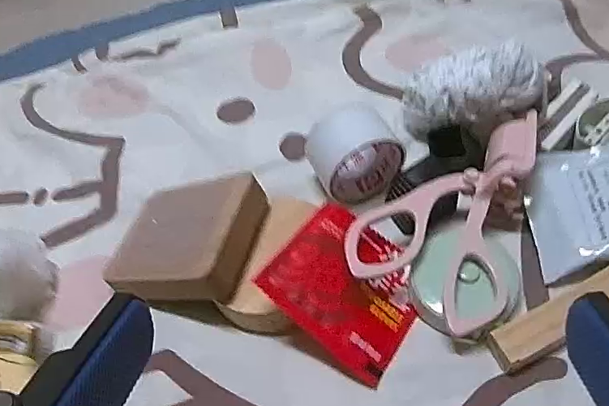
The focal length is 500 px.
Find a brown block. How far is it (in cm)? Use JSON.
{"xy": [190, 234], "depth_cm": 21.2}
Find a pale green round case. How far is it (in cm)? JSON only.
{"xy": [466, 278], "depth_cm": 19.4}
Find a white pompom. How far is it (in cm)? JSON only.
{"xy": [8, 270], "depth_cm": 17.9}
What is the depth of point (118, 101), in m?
0.316
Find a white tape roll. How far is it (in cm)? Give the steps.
Pixel: (357, 153)
Edges: (317, 178), (392, 132)
Size in the image = sqrt((392 - 317)^2 + (178 - 132)^2) = 88 px
True size: about 4.2 cm
Depth = focal length * true size / size in the image = 500 * 4.2 / 88 = 23.9 cm
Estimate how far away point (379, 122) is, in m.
0.240
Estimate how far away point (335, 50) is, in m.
0.326
